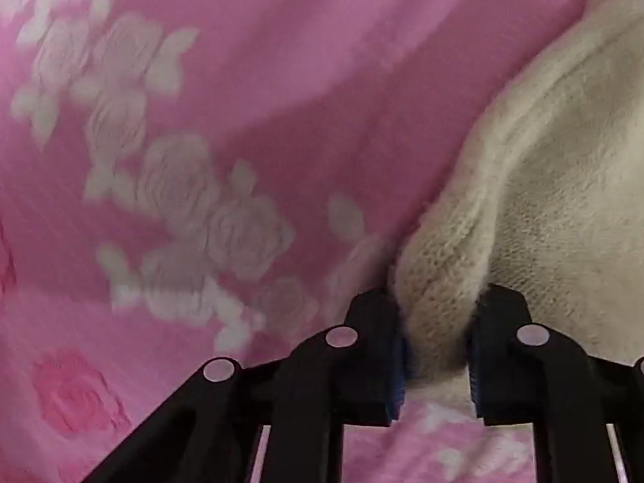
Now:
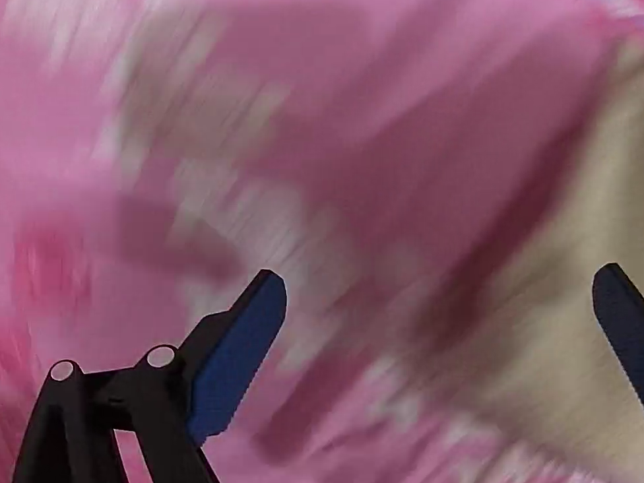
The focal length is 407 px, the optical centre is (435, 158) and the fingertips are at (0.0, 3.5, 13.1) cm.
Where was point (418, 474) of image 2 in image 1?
[395, 465]
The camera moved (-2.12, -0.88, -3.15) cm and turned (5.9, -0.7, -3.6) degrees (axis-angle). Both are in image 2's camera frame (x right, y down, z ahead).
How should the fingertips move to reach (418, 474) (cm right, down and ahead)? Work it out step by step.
In image 1: (395, 465)
Lens distortion: too large to triangulate
Depth by eye: about 15.8 cm
Right of the camera: about -0.8 cm
Down from the camera: about 15.9 cm
From the fingertips = (right, down, depth) - fingertips = (-0.8, 15.9, 15.8) - (0.0, 3.5, 13.1) = (-0.8, 12.4, 2.7) cm
Would closing now pinch that exact spot? no
